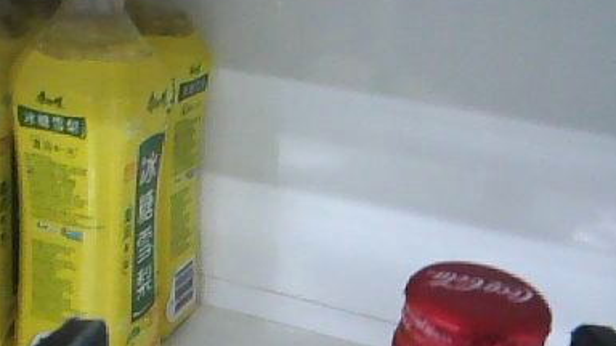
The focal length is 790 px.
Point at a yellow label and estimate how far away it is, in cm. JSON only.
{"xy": [90, 117], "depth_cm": 33.1}
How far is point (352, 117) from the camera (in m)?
0.43
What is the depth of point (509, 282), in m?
0.15
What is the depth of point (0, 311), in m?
0.36
